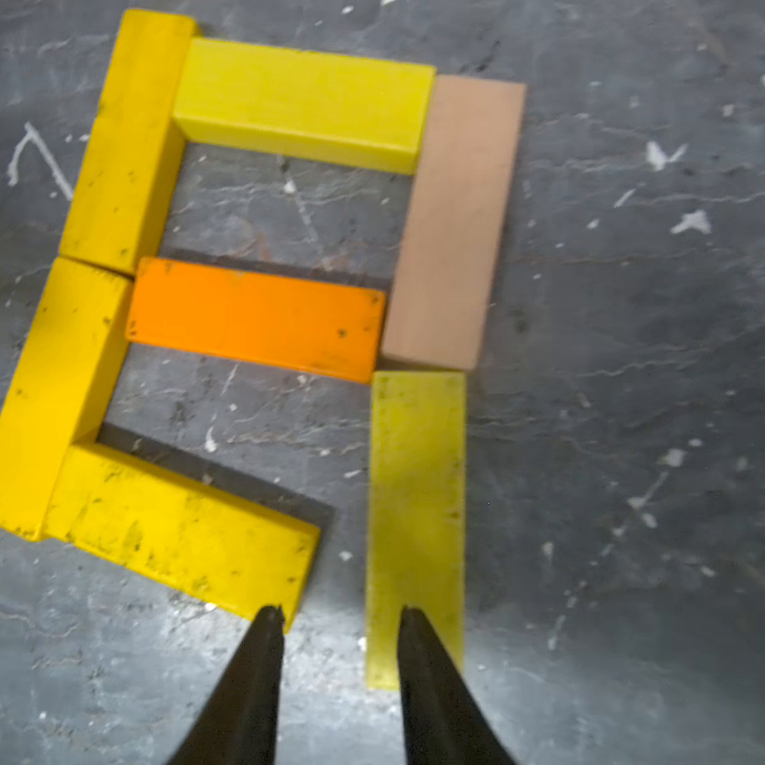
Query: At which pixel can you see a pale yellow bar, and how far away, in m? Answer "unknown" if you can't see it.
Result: [415, 517], 0.131 m
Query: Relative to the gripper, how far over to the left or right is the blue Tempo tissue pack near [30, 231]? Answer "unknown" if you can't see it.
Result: unknown
